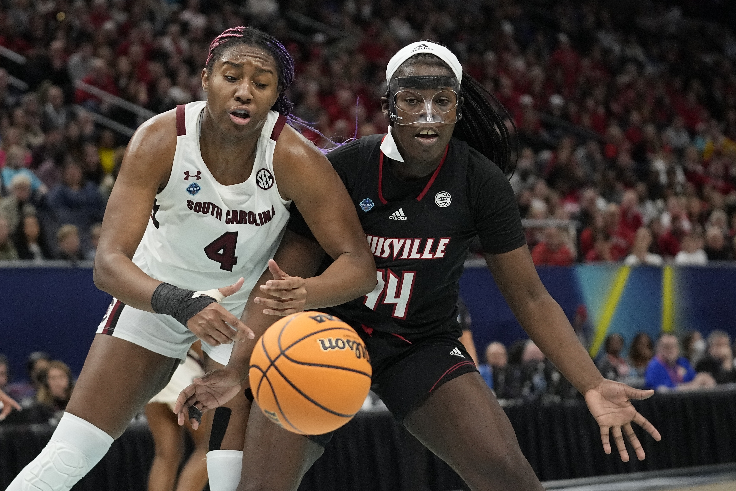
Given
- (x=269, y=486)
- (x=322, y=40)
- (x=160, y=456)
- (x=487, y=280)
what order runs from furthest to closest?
(x=322, y=40) → (x=487, y=280) → (x=160, y=456) → (x=269, y=486)

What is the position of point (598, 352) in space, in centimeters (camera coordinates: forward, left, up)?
(995, -257, -120)

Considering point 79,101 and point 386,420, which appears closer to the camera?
point 386,420

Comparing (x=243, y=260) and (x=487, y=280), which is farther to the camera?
(x=487, y=280)

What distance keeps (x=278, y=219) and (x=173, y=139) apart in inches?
20.0

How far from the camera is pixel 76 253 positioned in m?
7.69

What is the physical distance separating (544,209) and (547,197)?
26 cm

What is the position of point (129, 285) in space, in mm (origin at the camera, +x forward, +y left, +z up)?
(3074, 820, -138)

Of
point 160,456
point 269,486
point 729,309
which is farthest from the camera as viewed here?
point 729,309

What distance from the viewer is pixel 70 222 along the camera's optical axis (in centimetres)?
818

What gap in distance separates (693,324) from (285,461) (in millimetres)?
8777

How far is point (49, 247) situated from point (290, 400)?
5.51 m

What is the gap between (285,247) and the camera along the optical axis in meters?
3.56

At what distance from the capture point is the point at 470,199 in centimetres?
350

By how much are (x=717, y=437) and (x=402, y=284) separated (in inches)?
238

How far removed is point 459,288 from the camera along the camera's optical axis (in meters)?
4.60

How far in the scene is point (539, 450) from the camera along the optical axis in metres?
7.40

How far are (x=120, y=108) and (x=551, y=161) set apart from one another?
19.3ft

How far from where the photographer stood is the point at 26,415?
5926 mm

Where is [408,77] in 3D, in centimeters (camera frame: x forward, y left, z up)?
(346, -16, 65)

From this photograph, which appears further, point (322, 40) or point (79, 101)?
point (322, 40)

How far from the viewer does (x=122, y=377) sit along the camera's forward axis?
3.42 m

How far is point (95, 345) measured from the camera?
3520 millimetres
